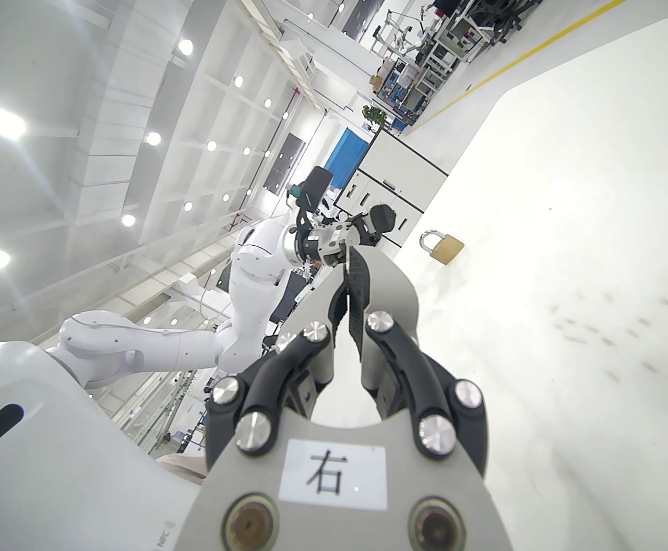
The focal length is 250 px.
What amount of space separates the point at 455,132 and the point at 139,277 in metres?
5.653

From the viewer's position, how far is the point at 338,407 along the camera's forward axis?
1.732 feet

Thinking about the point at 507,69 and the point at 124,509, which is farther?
the point at 507,69

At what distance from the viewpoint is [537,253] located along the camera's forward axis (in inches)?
9.61

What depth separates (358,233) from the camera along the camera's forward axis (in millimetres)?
401

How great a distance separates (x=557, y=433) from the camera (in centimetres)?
15.3

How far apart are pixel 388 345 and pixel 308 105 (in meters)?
6.899

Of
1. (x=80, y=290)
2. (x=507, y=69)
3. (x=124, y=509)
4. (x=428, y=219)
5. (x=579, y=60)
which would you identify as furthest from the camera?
(x=80, y=290)

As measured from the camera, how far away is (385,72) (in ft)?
15.568

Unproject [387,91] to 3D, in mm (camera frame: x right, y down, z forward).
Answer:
(1026, -3484, 4871)

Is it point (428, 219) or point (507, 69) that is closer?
point (428, 219)

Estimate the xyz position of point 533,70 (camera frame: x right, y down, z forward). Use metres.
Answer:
(1.668, -1.652, 1.952)

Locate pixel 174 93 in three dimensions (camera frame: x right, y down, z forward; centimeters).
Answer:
(-217.8, -231.4, 315.4)

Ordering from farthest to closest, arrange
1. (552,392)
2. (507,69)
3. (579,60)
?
(507,69)
(579,60)
(552,392)

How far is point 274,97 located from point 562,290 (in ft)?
21.093

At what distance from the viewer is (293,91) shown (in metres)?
5.692

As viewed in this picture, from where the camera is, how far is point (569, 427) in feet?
0.486

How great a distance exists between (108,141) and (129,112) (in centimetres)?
42.0

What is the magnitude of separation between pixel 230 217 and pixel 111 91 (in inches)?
154.80

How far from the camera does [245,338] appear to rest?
538mm

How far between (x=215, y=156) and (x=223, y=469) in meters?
5.653

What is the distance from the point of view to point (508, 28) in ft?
9.600

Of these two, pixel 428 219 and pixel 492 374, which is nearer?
pixel 492 374
